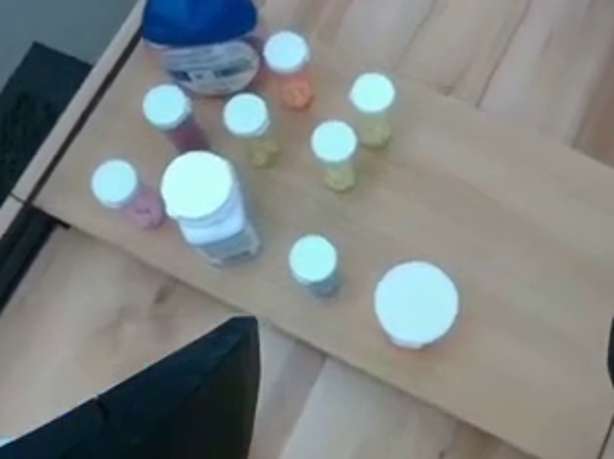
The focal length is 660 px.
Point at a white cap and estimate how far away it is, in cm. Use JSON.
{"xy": [415, 296], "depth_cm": 35.4}
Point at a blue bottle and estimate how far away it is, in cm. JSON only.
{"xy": [200, 21], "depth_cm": 37.9}
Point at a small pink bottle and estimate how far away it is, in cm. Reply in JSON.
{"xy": [119, 192], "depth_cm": 37.7}
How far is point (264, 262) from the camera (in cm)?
43.0
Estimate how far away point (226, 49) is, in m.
0.404
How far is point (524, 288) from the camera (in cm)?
42.3
